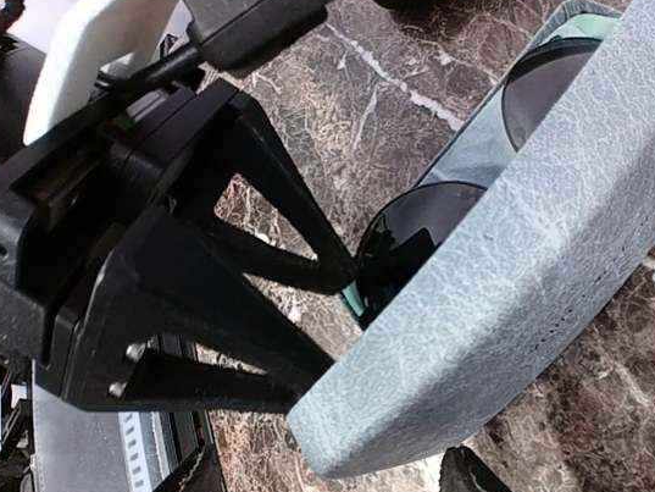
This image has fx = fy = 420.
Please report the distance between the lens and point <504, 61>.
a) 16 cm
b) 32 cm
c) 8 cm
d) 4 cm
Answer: a
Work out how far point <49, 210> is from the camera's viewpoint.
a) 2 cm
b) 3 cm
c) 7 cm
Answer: c
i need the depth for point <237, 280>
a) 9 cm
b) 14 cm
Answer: a
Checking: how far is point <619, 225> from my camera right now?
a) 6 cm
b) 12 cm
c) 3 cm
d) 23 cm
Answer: a
